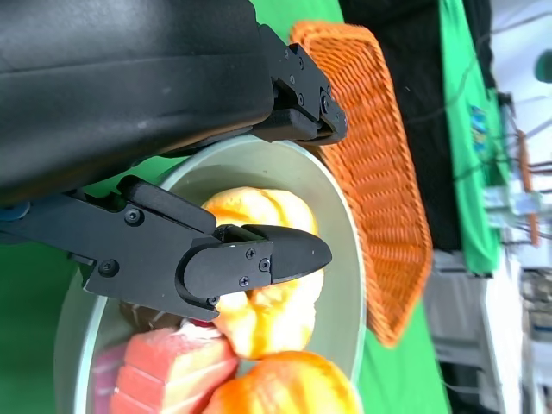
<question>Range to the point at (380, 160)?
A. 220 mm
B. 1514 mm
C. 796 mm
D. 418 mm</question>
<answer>D. 418 mm</answer>
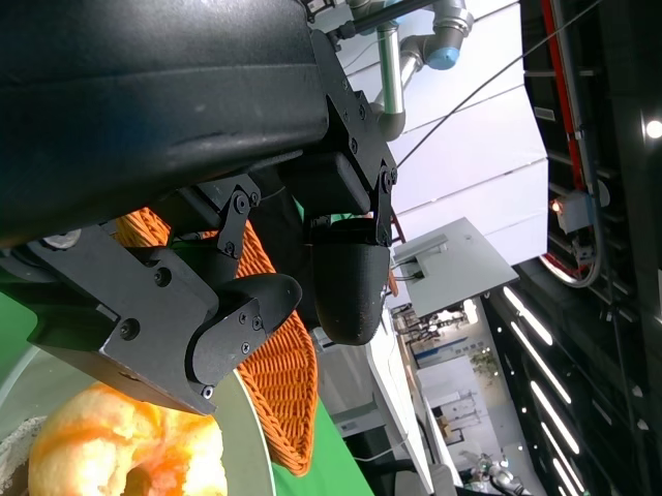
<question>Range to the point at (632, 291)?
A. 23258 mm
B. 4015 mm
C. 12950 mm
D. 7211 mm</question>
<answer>B. 4015 mm</answer>
